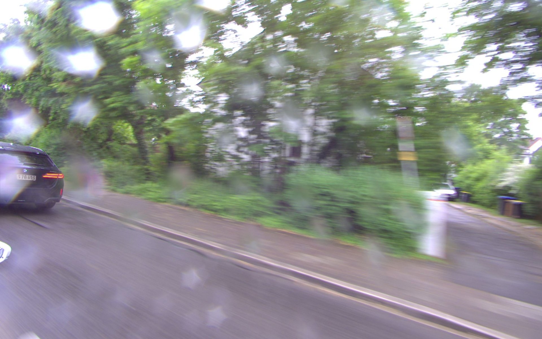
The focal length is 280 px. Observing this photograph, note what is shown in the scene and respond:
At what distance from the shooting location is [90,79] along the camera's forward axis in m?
9.98

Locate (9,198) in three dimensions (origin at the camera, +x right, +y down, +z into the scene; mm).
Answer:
(-5152, 409, 5464)

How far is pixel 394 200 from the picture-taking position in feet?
19.6

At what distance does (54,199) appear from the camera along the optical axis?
6.24m

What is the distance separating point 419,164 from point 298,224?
4510 mm

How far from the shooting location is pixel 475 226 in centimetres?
1246

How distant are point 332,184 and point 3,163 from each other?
6809 millimetres

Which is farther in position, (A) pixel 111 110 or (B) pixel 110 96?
(B) pixel 110 96

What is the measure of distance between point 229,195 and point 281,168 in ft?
7.54

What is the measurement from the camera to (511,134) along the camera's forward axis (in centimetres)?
2766

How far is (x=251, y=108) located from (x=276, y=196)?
3.41 m

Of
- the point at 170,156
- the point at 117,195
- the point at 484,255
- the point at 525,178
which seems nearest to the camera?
the point at 484,255

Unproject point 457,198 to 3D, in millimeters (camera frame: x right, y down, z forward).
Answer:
(16974, 1863, 25552)

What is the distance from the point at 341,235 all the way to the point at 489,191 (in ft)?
54.9

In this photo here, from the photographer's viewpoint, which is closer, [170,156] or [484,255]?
[484,255]

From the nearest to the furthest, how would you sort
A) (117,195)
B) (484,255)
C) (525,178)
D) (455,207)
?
(484,255), (117,195), (525,178), (455,207)

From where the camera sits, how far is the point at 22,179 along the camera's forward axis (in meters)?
5.69

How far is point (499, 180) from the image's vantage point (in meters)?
17.4

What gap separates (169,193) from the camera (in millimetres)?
9490

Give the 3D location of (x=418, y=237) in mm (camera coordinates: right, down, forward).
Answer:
(3313, 1311, 6322)

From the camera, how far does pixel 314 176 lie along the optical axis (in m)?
7.14

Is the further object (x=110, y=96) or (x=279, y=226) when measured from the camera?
(x=110, y=96)

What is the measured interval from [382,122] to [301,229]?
10.8ft
